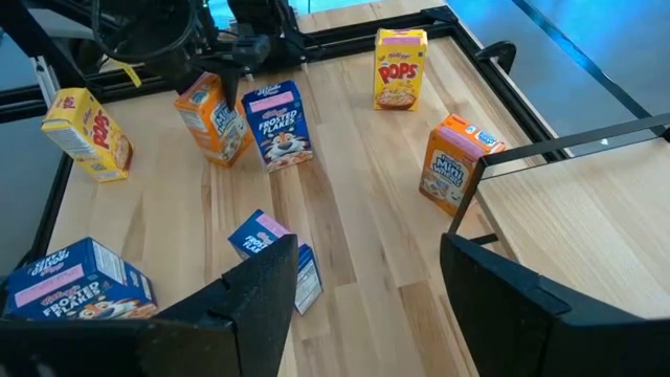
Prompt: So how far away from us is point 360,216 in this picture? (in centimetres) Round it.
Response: approx. 47 cm

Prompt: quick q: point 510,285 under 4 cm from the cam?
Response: no

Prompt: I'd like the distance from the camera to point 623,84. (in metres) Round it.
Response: approx. 1.84 m

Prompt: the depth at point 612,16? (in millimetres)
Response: approx. 2216 mm

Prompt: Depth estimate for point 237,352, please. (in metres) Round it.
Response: approx. 0.06 m

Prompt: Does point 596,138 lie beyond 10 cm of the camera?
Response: yes

